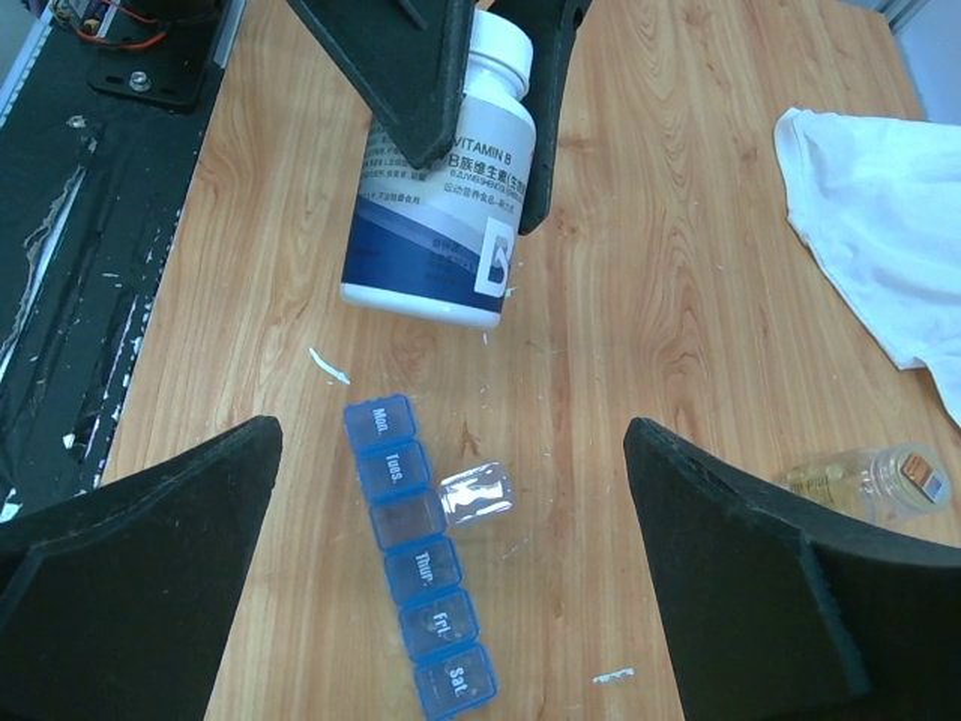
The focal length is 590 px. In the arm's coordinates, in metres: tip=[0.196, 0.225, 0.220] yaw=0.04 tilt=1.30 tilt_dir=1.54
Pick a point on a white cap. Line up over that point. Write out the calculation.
White cap: at (499, 41)
Where the gripper would land: (371, 533)
Error right in the picture ≈ 0.003 m
Error up in the picture ≈ 0.103 m
Picture right, in the arm's axes = (cos(yaw), sin(yaw)) = (cos(0.04), sin(0.04)) = (0.999, 0.040)
Picture up, in the arm's axes = (-sin(yaw), cos(yaw)) = (-0.040, 0.999)
Move = error right * picture right + error up * picture up = 0.003 * (0.999, 0.040) + 0.103 * (-0.040, 0.999) = (-0.001, 0.103) m
Target = tip + move = (0.196, 0.225) + (-0.001, 0.103) = (0.195, 0.328) m
Length of the move = sqrt((-0.001)^2 + 0.103^2) = 0.103 m
Lined up to begin with (within 0.02 m)? 0.103 >= 0.02, so no
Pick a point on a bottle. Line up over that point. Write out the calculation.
Bottle: at (436, 229)
Where the gripper would land: (371, 533)
Error right in the picture ≈ -0.008 m (measured parallel to the ground, though from here the point appears right of the landing spot)
Error up in the picture ≈ 0.053 m
Picture right, in the arm's axes = (cos(yaw), sin(yaw)) = (cos(0.04), sin(0.04)) = (0.999, 0.040)
Picture up, in the arm's axes = (-sin(yaw), cos(yaw)) = (-0.040, 0.999)
Move = error right * picture right + error up * picture up = -0.008 * (0.999, 0.040) + 0.053 * (-0.040, 0.999) = (-0.010, 0.053) m
Target = tip + move = (0.196, 0.225) + (-0.010, 0.053) = (0.186, 0.278) m
Length of the move = sqrt((-0.010)^2 + 0.053^2) = 0.054 m
Lined up to begin with (within 0.02 m)? 0.054 >= 0.02, so no
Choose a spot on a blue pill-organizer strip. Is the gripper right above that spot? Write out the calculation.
Blue pill-organizer strip: at (455, 679)
Where the gripper would land: (371, 533)
Error right in the picture ≈ 0.047 m
Error up in the picture ≈ -0.071 m
Picture right, in the arm's axes = (cos(yaw), sin(yaw)) = (cos(0.04), sin(0.04)) = (0.999, 0.040)
Picture up, in the arm's axes = (-sin(yaw), cos(yaw)) = (-0.040, 0.999)
Move = error right * picture right + error up * picture up = 0.047 * (0.999, 0.040) + (-0.071) * (-0.040, 0.999) = (0.050, -0.069) m
Target = tip + move = (0.196, 0.225) + (0.050, -0.069) = (0.246, 0.156) m
Length of the move = sqrt(0.050^2 + (-0.069)^2) = 0.085 m
Lined up (within 0.02 m)? 0.085 >= 0.02, so no
